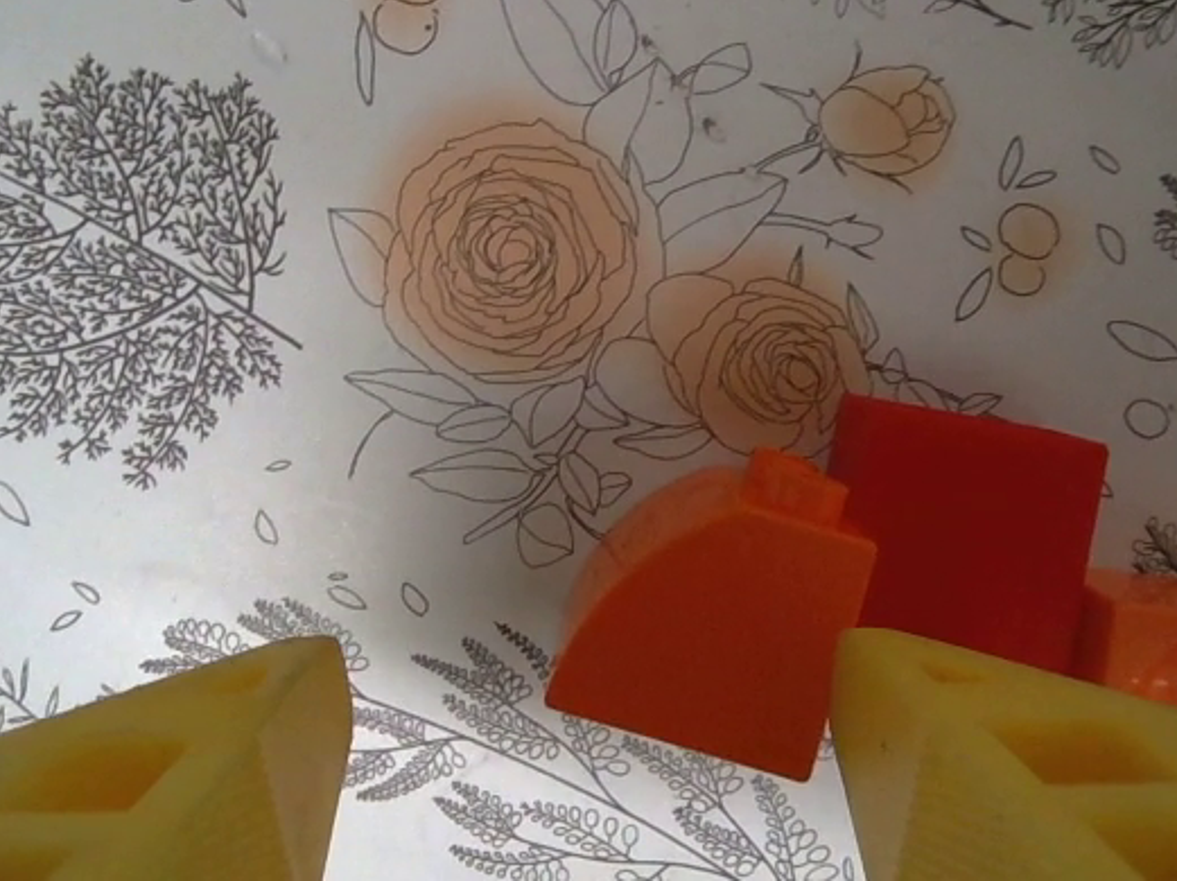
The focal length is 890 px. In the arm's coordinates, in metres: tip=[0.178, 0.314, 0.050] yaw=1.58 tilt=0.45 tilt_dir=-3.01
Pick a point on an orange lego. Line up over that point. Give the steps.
Orange lego: pixel (721, 611)
Where the gripper would land: (596, 639)
Error right in the picture ~ 0.015 m
Error up in the picture ~ 0.003 m
Picture right, in the arm's axes = (cos(yaw), sin(yaw)) = (cos(1.58), sin(1.58)) = (-0.009, 1.000)
Picture up, in the arm's axes = (-sin(yaw), cos(yaw)) = (-1.000, -0.009)
Move = error right * picture right + error up * picture up = 0.015 * (-0.009, 1.000) + 0.003 * (-1.000, -0.009) = (-0.003, 0.015) m
New position = tip + move = (0.178, 0.314) + (-0.003, 0.015) = (0.175, 0.329) m
Length of the move = sqrt((-0.003)**2 + 0.015**2) = 0.015 m
Already lined up (within 0.02 m)? 0.015 < 0.02, so yes
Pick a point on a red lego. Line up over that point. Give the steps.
Red lego: pixel (970, 509)
Where the gripper would land: (596, 639)
Error right in the picture ~ 0.048 m
Error up in the picture ~ 0.013 m
Picture right, in the arm's axes = (cos(yaw), sin(yaw)) = (cos(1.58), sin(1.58)) = (-0.009, 1.000)
Picture up, in the arm's axes = (-sin(yaw), cos(yaw)) = (-1.000, -0.009)
Move = error right * picture right + error up * picture up = 0.048 * (-0.009, 1.000) + 0.013 * (-1.000, -0.009) = (-0.013, 0.048) m
New position = tip + move = (0.178, 0.314) + (-0.013, 0.048) = (0.165, 0.362) m
Length of the move = sqrt((-0.013)**2 + 0.048**2) = 0.050 m
Already lined up (within 0.02 m)? 0.050 >= 0.02, so no
